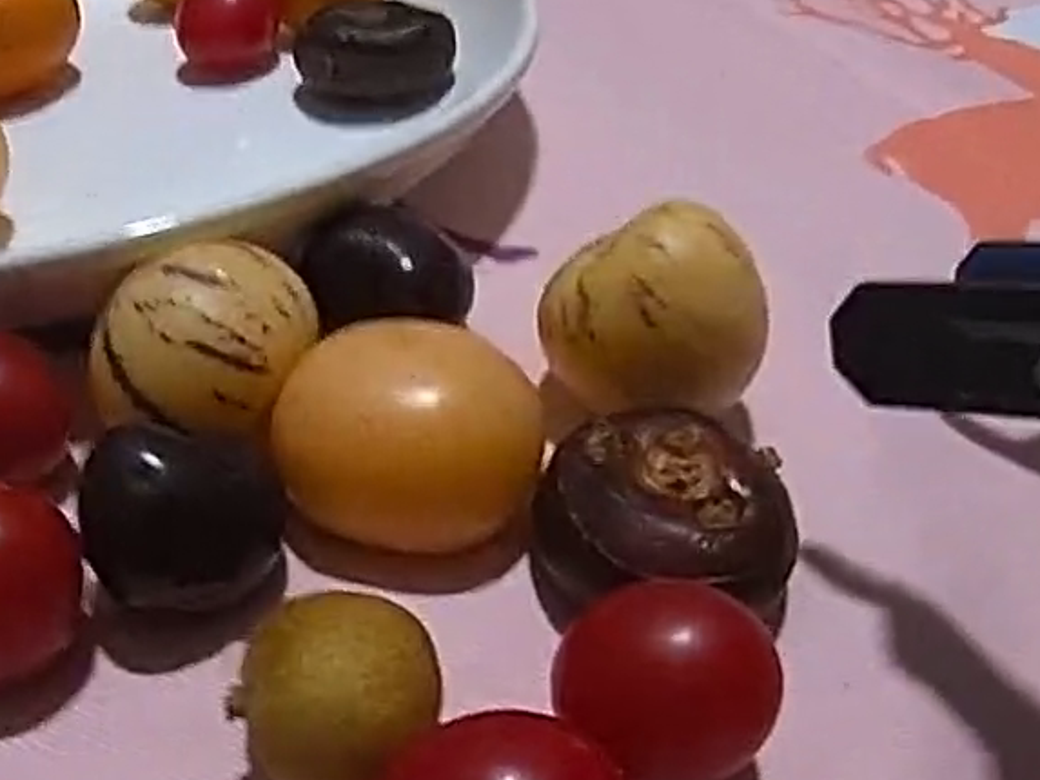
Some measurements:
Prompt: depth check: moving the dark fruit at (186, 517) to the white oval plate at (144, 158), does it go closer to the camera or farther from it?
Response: Farther.

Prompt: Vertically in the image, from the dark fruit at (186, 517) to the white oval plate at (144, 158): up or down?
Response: Up.

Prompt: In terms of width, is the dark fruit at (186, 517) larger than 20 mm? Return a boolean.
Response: True

